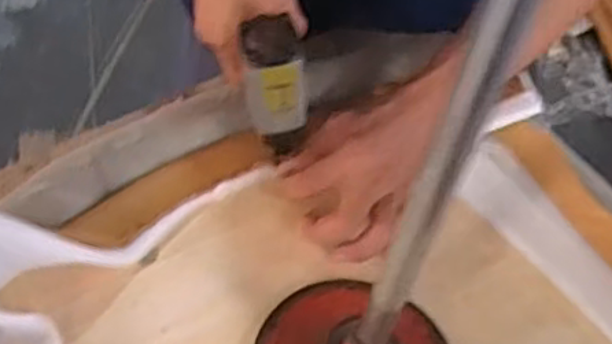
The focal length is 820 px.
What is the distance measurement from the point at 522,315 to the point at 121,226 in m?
0.320

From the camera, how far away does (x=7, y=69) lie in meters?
2.129

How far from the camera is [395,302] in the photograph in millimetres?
479

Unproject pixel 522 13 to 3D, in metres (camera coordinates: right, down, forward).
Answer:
(0.074, -0.055, 0.291)

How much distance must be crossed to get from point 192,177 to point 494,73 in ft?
1.350

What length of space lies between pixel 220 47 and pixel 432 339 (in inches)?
10.45

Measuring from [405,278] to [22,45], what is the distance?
1.942m

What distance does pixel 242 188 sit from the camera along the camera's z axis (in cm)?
66.2

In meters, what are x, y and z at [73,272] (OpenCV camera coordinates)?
(-0.179, 0.077, 0.622)

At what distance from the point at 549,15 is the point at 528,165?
0.128 meters

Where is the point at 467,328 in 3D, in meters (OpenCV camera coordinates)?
(0.117, 0.115, 0.637)

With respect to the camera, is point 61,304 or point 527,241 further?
point 527,241

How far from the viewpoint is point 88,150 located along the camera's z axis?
66.2cm

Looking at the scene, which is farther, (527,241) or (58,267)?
(527,241)

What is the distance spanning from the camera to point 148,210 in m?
0.677

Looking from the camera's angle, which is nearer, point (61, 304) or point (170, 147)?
point (61, 304)

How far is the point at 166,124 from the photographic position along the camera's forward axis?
683 mm

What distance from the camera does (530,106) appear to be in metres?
0.684

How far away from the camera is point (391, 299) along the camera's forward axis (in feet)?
1.564

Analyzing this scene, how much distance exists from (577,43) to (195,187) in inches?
31.79

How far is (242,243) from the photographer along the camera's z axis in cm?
65.1
